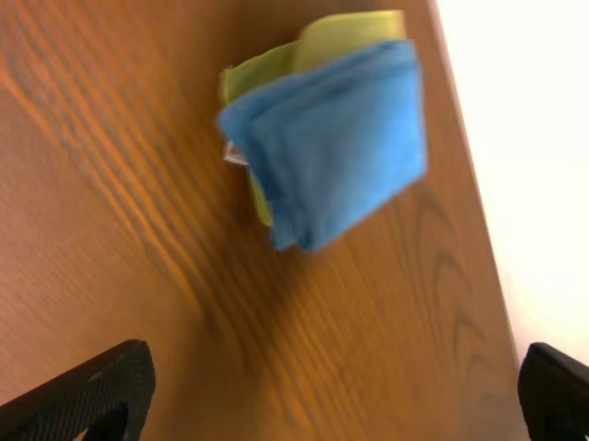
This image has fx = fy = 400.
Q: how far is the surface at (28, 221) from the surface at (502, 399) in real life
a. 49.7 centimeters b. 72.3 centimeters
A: b
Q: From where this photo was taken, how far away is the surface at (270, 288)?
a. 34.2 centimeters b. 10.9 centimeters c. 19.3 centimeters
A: a
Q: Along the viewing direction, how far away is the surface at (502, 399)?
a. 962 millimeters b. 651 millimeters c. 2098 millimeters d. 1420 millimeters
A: b
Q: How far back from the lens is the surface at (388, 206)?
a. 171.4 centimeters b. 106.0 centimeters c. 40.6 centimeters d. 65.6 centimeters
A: c
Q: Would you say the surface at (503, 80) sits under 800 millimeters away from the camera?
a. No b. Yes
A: b
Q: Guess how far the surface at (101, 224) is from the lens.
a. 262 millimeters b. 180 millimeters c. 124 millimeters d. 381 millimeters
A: a
